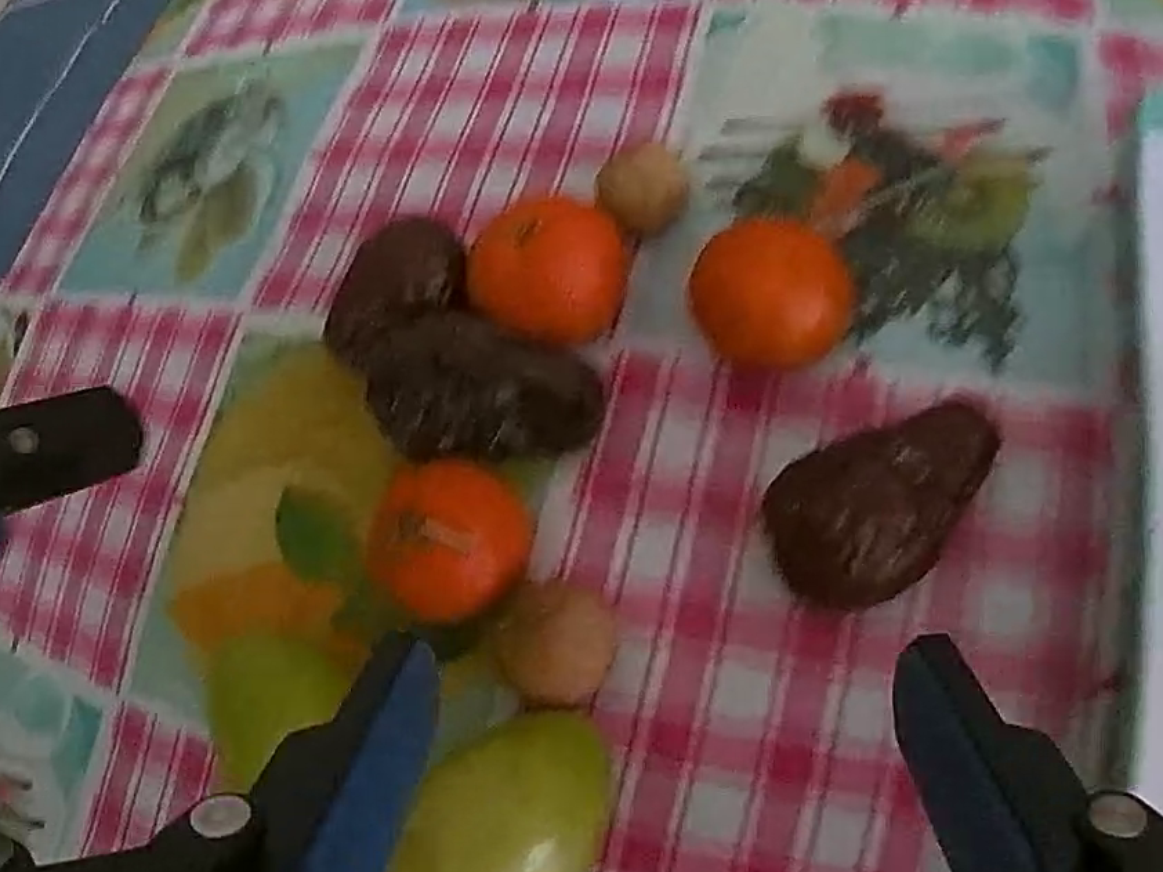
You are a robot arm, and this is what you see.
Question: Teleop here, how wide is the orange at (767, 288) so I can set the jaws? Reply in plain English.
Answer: Approximately 3.7cm.

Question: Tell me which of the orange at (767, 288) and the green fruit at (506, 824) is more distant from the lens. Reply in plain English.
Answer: That's the orange.

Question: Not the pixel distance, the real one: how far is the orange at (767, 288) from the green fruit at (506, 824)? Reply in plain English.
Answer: The distance is about 11.9cm.

